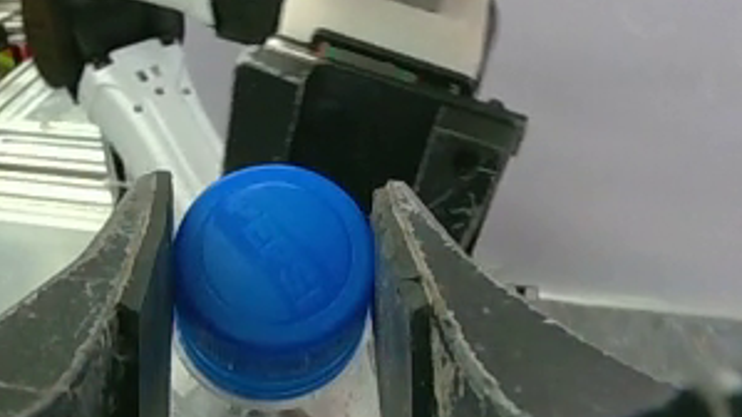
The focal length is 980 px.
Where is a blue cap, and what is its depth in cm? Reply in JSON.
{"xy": [276, 242], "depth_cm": 14.0}
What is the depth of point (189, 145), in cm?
59.1
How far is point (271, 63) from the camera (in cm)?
27.6
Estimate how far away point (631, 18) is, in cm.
74.4
